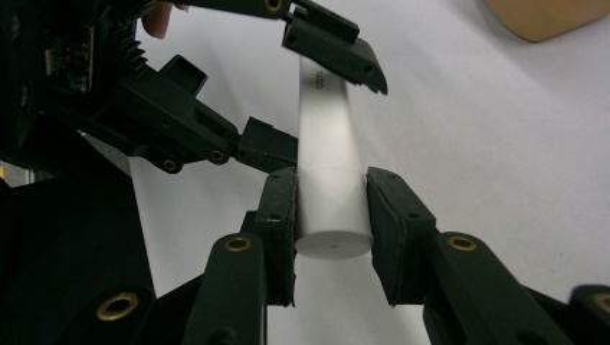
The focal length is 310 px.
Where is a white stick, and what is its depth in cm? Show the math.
Pixel: (327, 144)
Edges: (299, 157), (359, 159)
Size in the image = √((359 − 299)² + (159 − 157)²) = 60 px
True size ≈ 1.7 cm
Distance from the camera = focal length × true size ÷ size in the image = 310 × 1.7 ÷ 60 = 8.8 cm
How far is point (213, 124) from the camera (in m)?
0.136
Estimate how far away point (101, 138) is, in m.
0.125
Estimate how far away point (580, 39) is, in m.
0.181
